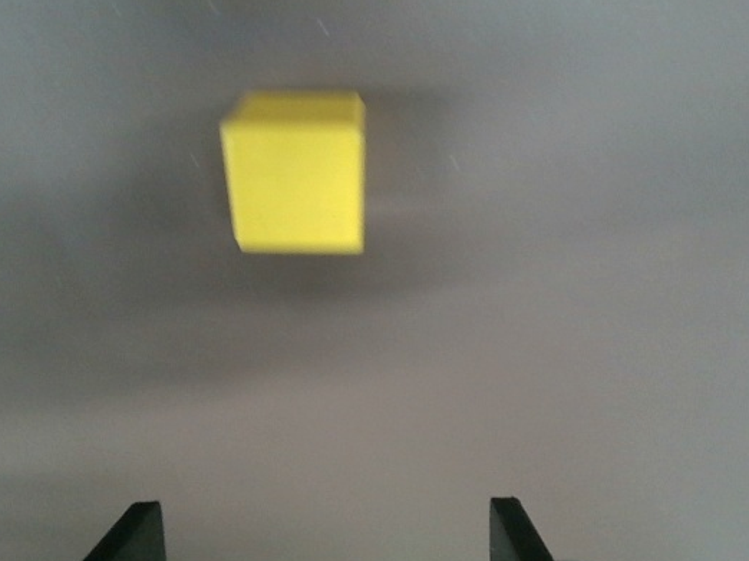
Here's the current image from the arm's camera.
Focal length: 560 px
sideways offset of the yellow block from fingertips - Left by 0.6 in.
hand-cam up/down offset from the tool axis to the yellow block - Up by 4.5 in.
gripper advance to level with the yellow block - 2.2 in.
